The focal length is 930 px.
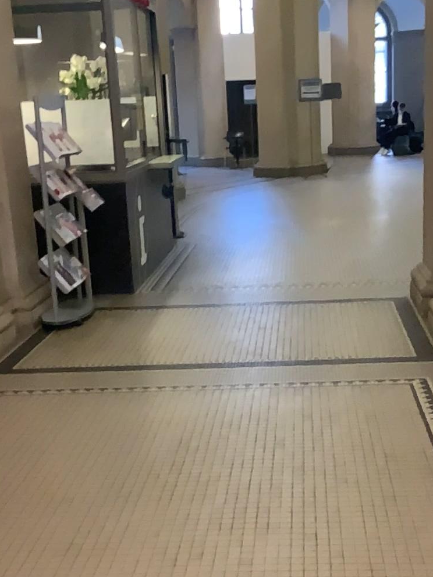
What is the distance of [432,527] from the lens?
3.21 m

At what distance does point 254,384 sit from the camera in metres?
4.90

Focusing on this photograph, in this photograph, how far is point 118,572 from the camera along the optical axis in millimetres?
3026

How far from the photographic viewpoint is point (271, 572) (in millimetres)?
2973

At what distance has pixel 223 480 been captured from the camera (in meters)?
3.71

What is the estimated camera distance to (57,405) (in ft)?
15.5

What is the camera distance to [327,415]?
441 centimetres

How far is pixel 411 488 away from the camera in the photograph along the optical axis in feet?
11.6
